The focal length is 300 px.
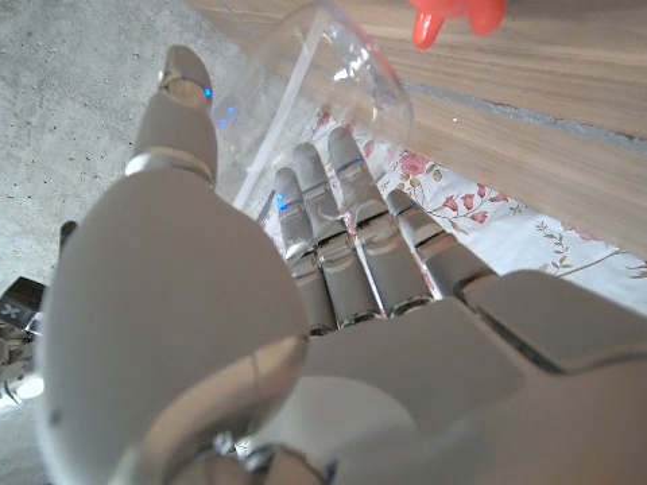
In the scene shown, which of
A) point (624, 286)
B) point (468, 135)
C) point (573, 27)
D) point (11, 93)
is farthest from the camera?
point (11, 93)

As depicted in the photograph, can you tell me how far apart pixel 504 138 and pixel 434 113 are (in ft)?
0.263

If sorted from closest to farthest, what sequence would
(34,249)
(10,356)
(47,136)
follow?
(10,356) → (47,136) → (34,249)

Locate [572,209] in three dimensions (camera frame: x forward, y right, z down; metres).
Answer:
(0.376, 0.283, -0.034)

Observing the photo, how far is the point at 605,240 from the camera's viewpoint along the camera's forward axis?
0.401m

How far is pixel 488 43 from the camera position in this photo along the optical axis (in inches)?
7.96

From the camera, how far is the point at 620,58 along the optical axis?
0.523ft

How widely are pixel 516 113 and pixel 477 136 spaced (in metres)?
0.093

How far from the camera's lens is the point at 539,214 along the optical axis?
46.5 cm

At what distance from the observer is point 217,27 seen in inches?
25.30

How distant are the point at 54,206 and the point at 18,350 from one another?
23.53 inches

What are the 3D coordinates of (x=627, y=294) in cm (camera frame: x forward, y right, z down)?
(39.7, 36.2, 5.8)

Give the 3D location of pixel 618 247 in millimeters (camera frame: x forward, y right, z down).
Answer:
(400, 352, 6)

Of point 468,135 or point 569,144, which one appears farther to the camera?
point 468,135

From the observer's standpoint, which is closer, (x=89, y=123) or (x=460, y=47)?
(x=460, y=47)

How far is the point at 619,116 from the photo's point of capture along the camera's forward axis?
19.5cm

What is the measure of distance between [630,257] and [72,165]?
0.967 m

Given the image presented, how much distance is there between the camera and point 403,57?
282 millimetres

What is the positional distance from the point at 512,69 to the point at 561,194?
0.202m

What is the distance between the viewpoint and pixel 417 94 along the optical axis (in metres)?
0.342

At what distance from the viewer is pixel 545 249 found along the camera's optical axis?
0.455m

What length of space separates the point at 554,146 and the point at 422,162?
34.4 centimetres

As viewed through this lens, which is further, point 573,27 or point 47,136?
point 47,136
